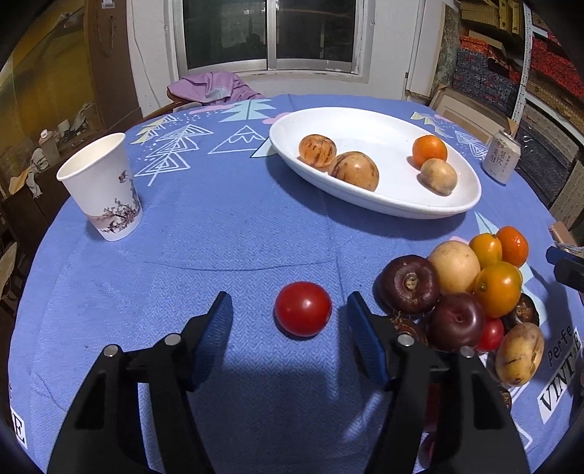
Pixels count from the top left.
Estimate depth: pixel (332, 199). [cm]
20.0

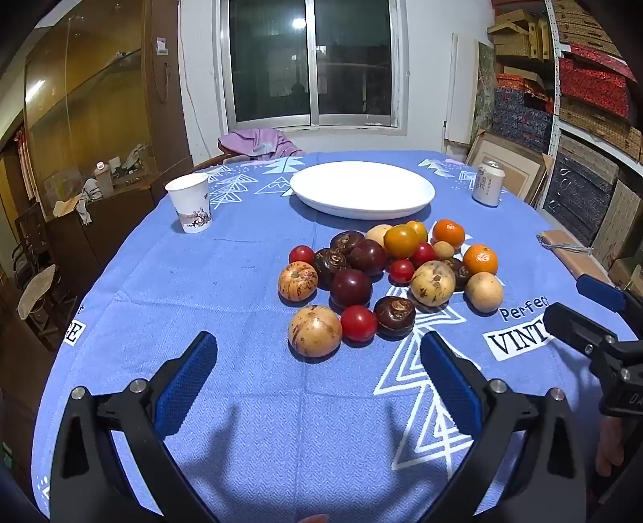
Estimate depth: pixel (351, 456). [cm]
12.7

